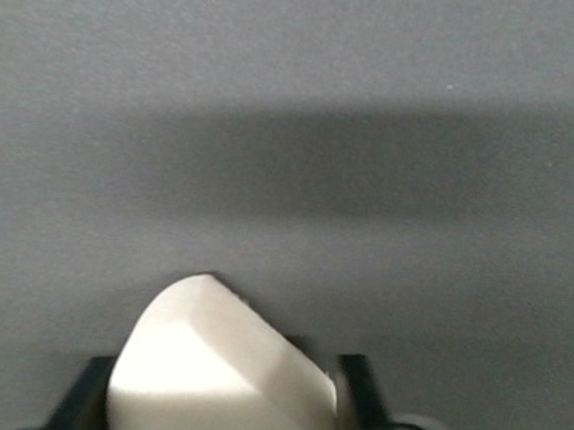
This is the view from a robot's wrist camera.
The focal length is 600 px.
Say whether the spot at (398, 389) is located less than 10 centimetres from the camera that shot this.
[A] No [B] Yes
A

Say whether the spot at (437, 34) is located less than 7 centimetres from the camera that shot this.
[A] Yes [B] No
B

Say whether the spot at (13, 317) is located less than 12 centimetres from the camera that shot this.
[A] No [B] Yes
A

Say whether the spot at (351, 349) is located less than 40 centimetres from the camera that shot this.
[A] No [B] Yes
B

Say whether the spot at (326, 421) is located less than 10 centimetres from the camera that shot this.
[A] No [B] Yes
A

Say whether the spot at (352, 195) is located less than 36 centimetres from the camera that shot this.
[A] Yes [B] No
A

